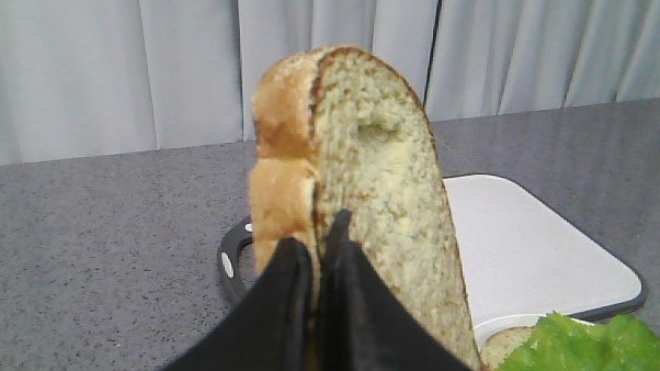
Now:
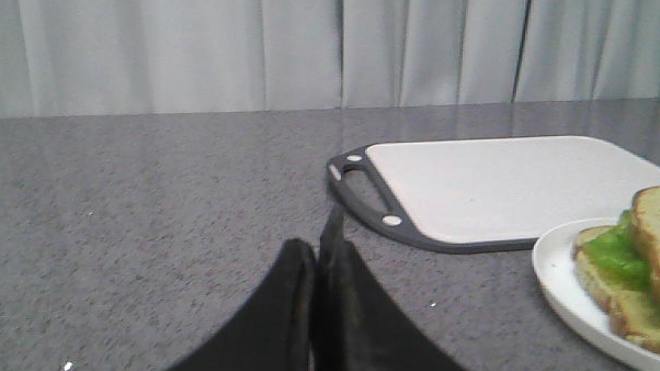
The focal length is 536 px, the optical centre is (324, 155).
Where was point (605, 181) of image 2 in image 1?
[511, 244]
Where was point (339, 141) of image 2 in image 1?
[238, 195]
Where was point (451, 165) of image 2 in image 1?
hidden
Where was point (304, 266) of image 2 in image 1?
on the gripper
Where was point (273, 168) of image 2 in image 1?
[159, 248]
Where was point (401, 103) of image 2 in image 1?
hidden
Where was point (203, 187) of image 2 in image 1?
[71, 289]
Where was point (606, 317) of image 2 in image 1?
out of view
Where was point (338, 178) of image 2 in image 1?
[230, 273]
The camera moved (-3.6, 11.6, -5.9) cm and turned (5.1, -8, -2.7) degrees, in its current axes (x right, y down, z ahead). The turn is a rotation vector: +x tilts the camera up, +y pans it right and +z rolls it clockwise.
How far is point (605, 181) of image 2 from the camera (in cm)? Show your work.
In image 1: (511, 244)
Lens distortion: small
Corrected for the turn = (511, 244) rotated by (-5.1, 8, 2.7) degrees = (599, 313)
Shift in y = 313 - 181 = 132 px
Pixels from centre = 313 - 155 = 158 px
Depth = (focal length * move down - pixels from centre * move ahead) / shift = (536 * 11.6 - 158 * (-5.9)) / 132 = (6217.6 - (-932.2)) / 132 = 7149.8 / 132 = 54.2 cm
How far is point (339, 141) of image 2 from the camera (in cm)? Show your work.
In image 1: (238, 195)
Lens distortion: small
Corrected for the turn = (238, 195) rotated by (-5.1, 8, 2.7) degrees = (310, 240)
Shift in y = 240 - 141 = 99 px
Pixels from centre = 240 - 155 = 85 px
Depth = (focal length * move down - pixels from centre * move ahead) / shift = (536 * 11.6 - 85 * (-5.9)) / 99 = (6217.6 - (-501.5)) / 99 = 6719.1 / 99 = 67.9 cm
